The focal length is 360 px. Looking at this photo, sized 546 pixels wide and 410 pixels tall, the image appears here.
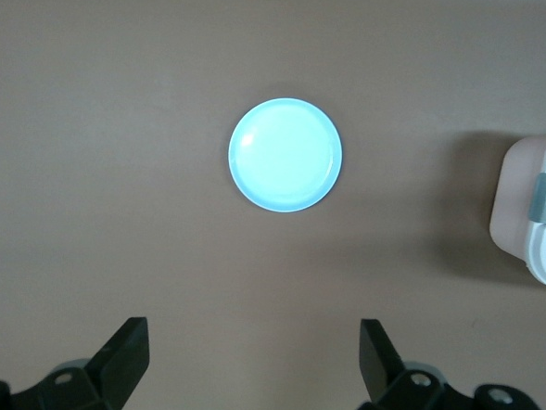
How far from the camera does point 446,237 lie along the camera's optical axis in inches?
24.57

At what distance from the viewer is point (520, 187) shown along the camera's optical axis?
523mm

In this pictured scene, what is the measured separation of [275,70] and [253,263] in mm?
331

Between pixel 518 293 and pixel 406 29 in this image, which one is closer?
pixel 406 29

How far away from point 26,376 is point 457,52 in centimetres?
95.1

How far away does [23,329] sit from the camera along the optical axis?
2.140 ft

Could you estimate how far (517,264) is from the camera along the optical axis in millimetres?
629

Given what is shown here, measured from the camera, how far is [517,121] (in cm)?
59.7

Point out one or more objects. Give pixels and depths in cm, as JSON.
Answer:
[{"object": "box", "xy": [542, 209], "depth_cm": 46.0}]

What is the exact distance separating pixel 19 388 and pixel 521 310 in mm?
930

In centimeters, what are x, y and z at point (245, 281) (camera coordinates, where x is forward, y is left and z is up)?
(63.7, 4.9, -13.5)

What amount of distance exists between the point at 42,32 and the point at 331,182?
53.5 centimetres

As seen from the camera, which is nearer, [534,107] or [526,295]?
[534,107]

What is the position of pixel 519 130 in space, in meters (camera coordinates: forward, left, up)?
(0.599, -0.418, 0.127)

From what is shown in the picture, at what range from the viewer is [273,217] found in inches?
24.49

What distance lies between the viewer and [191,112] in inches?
23.63

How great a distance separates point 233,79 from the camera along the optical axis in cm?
59.3
